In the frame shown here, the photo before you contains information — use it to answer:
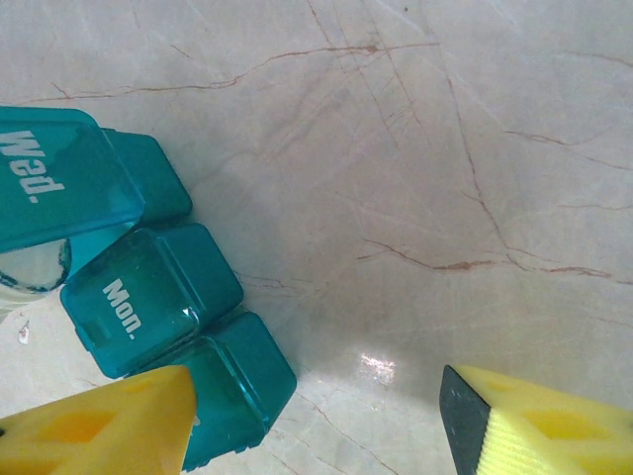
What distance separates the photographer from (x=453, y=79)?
8.3 cm

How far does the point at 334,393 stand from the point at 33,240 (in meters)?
0.081

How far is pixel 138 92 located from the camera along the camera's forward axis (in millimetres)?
111

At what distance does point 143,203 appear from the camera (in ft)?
0.318

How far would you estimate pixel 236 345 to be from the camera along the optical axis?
98mm

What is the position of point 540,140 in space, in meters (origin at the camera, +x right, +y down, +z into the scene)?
(0.047, -0.020, 0.080)

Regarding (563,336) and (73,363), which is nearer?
(563,336)

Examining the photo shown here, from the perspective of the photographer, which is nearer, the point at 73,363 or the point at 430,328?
the point at 430,328

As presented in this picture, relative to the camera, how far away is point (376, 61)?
8.8cm

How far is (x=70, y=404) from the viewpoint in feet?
0.227

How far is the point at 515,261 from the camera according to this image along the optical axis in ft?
0.281

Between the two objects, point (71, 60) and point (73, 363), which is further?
point (73, 363)

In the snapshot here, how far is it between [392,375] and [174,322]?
2.22 inches

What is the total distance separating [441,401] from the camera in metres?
0.094

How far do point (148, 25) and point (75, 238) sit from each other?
0.061 meters

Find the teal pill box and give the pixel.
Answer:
(147, 297)

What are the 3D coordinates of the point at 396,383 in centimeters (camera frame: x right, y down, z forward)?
(2.2, 3.7, 10.0)

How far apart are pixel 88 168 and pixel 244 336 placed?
0.183 feet
